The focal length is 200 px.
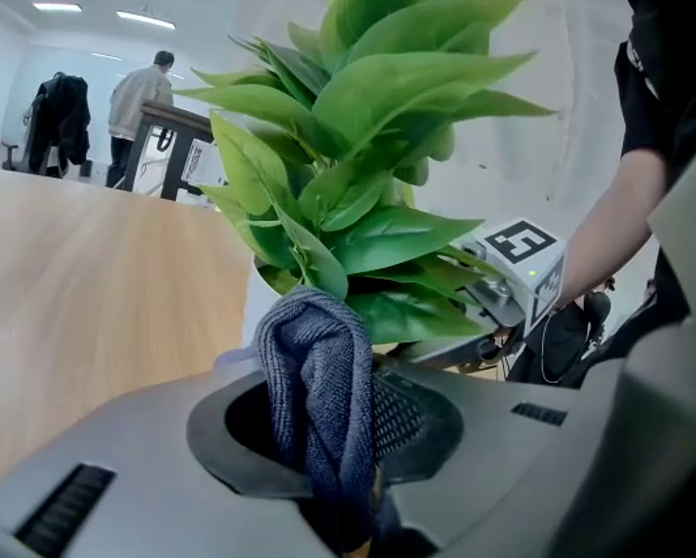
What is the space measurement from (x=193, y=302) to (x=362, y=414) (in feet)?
0.683

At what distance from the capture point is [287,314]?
0.264 feet

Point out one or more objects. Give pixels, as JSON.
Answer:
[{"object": "dark cloth", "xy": [316, 356]}]

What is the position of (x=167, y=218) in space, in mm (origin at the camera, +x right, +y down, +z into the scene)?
(-376, -119, 302)

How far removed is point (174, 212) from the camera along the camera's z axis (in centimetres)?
34.1

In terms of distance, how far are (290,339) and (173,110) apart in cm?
79.0

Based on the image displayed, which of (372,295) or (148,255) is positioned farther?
(148,255)

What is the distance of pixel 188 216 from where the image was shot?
0.365 meters

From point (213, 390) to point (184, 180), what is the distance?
777 millimetres

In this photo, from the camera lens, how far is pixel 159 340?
0.124 metres

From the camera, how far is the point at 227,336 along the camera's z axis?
17.4 centimetres

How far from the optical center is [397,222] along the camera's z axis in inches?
4.10

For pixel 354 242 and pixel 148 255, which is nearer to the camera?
pixel 354 242

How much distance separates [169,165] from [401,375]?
824 mm

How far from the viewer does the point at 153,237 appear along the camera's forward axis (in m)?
0.226

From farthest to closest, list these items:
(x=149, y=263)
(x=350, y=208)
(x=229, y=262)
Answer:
(x=229, y=262)
(x=149, y=263)
(x=350, y=208)

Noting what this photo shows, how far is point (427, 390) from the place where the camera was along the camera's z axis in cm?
7.1

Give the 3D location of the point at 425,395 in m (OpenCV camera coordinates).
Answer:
(0.029, 0.044, 0.068)
